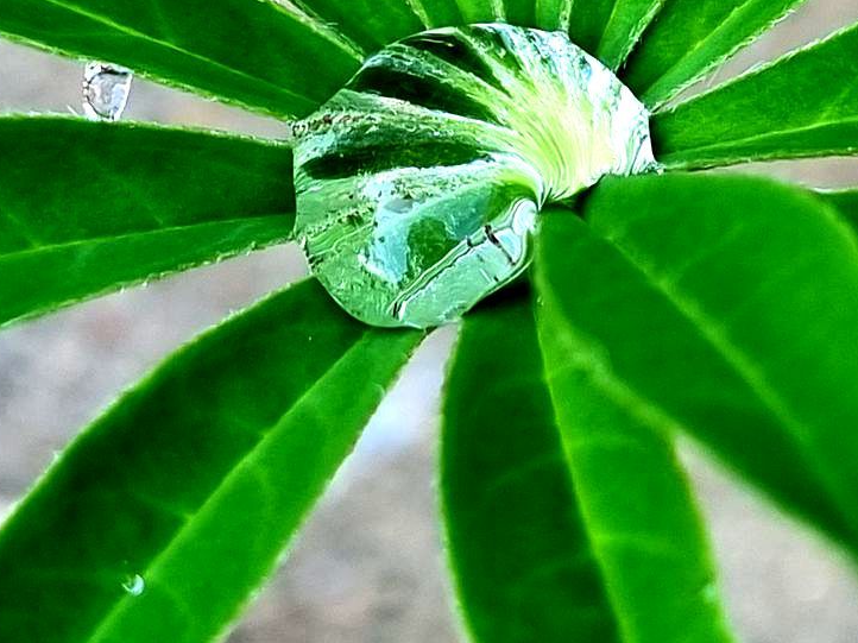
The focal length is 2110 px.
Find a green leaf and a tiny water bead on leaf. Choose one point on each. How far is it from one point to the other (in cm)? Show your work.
Green leaf: pixel (754, 342), depth: about 4.9 cm
Tiny water bead on leaf: pixel (454, 166), depth: about 6.9 cm
Offset across the image: about 0.8 cm
Depth offset = 6.9 - 4.9 = 2.0 cm
Straight-line distance = sqrt(offset across the image^2 + depth offset^2) = sqrt(0.8^2 + 2.0^2) = 2.2 cm
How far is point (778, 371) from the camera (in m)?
0.05
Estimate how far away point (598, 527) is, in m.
0.06
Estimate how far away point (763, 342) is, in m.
0.05
